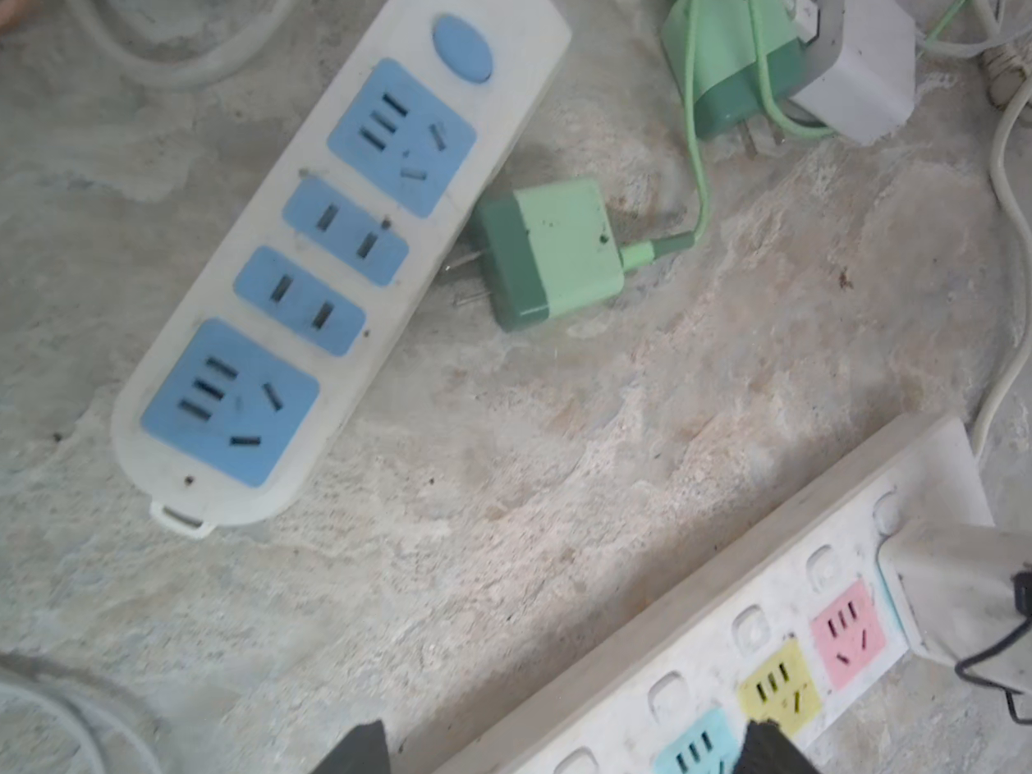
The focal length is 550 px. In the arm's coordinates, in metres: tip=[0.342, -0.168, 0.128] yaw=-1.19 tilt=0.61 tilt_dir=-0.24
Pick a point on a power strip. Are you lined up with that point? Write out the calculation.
Power strip: at (249, 381)
Where the gripper would land if it went straight down: (451, 579)
Gap right in the image: about -0.061 m
Gap up in the image: about 0.063 m
Image right, in the arm's axes = (cos(yaw), sin(yaw)) = (cos(-1.19), sin(-1.19)) = (0.372, -0.928)
Image up, in the arm's axes = (-sin(yaw), cos(yaw)) = (0.928, 0.372)
Move = gap right * image right + gap up * image up = -0.061 * (0.372, -0.928) + 0.063 * (0.928, 0.372) = (0.036, 0.080) m
Target = tip + move = (0.342, -0.168) + (0.036, 0.080) = (0.378, -0.088) m
Length of the move = sqrt(0.036^2 + 0.080^2) = 0.088 m
Lined up (within 0.02 m)? 0.088 >= 0.02, so no
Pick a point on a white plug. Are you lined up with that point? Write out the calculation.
White plug: at (857, 90)
Where the gripper would land if it went straight down: (451, 579)
Gap right in the image: about 0.159 m
Gap up in the image: about 0.181 m
Image right, in the arm's axes = (cos(yaw), sin(yaw)) = (cos(-1.19), sin(-1.19)) = (0.372, -0.928)
Image up, in the arm's axes = (-sin(yaw), cos(yaw)) = (0.928, 0.372)
Move = gap right * image right + gap up * image up = 0.159 * (0.372, -0.928) + 0.181 * (0.928, 0.372) = (0.227, -0.080) m
Target = tip + move = (0.342, -0.168) + (0.227, -0.080) = (0.569, -0.248) m
Length of the move = sqrt(0.227^2 + (-0.080)^2) = 0.241 m
Lined up (within 0.02 m)? 0.241 >= 0.02, so no
